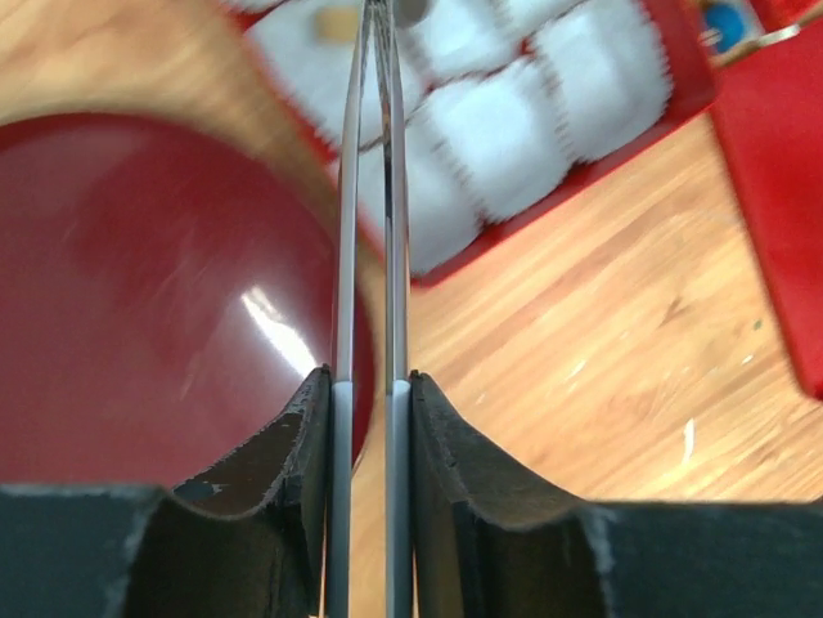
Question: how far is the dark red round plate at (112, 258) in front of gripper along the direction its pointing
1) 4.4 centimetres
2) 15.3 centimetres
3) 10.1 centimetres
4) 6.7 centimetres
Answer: 2

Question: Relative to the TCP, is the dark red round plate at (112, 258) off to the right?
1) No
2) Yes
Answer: 1

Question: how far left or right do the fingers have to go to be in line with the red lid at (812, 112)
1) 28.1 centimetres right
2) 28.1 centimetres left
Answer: 1

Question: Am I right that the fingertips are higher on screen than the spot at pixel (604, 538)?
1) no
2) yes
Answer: 2

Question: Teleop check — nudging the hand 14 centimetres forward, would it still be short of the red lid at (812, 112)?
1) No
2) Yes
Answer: 2

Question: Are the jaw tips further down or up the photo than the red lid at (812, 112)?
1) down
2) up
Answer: 1

